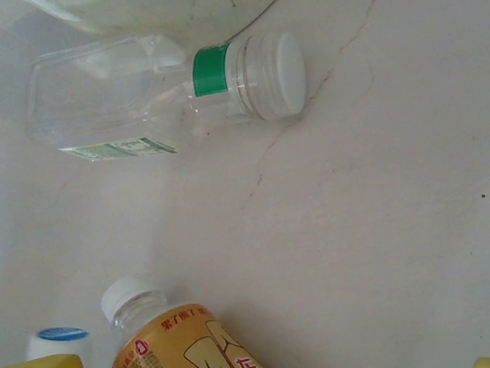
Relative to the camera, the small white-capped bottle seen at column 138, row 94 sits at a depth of 20 cm.
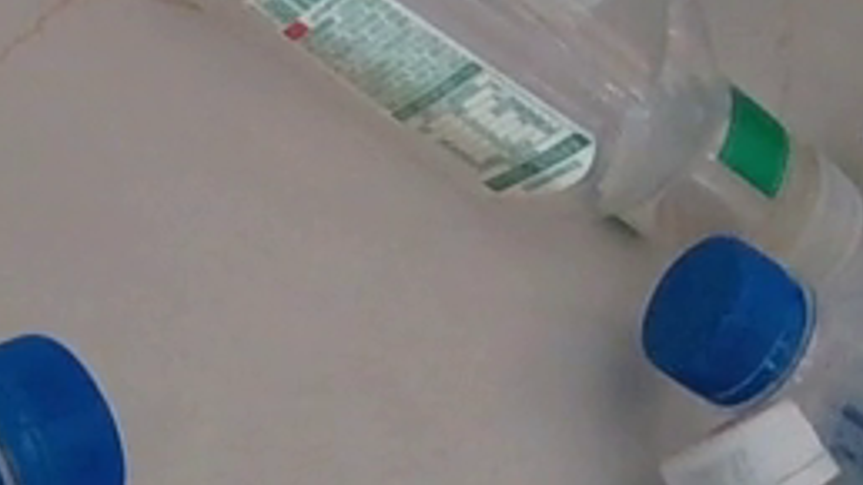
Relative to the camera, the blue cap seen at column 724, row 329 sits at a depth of 26 cm.
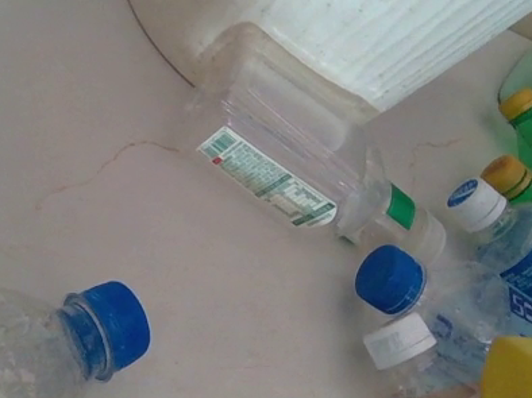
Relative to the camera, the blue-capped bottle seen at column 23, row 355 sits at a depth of 15 cm.
